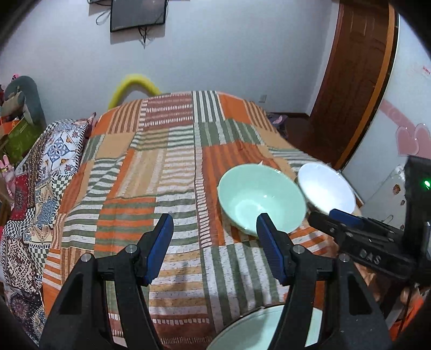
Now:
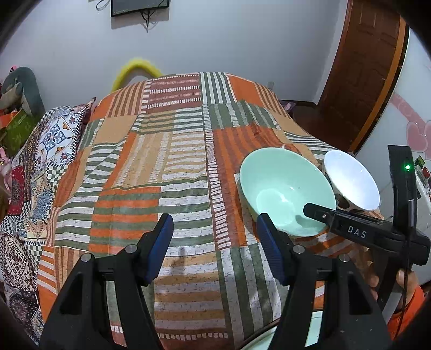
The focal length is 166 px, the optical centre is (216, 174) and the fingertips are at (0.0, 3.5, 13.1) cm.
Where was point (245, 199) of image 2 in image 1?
[223, 207]
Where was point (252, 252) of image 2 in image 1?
[229, 251]
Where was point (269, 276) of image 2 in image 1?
[245, 272]
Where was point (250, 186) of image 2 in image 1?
[229, 197]
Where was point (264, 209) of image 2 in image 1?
[242, 215]
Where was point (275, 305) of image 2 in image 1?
[249, 296]
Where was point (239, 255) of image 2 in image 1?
[218, 253]
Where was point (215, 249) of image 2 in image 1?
[199, 248]
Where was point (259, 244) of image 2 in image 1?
[236, 245]
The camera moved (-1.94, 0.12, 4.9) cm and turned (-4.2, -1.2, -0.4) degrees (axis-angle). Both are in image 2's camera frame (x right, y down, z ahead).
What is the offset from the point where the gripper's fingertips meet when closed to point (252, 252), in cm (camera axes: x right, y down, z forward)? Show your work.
Match in image 1: (229, 251)
Lens distortion: too large to triangulate
Depth by eye ≈ 17.9 cm
Right of the camera ≈ 4.3 cm
Down from the camera ≈ 9.3 cm
Offset = (right, down, depth) - fingertips = (4.3, 9.3, 17.9) - (0.0, 3.5, 13.1) = (4.3, 5.8, 4.8) cm
Is that point where the fingertips would close? no
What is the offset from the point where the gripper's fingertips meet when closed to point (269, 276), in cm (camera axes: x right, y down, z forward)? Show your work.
Match in image 1: (245, 272)
Lens distortion: too large to triangulate
Depth by eye ≈ 15.9 cm
Right of the camera ≈ 6.3 cm
Down from the camera ≈ 11.9 cm
Offset = (right, down, depth) - fingertips = (6.3, 11.9, 15.9) - (0.0, 3.5, 13.1) = (6.3, 8.4, 2.8) cm
Is that point where the fingertips would close? no
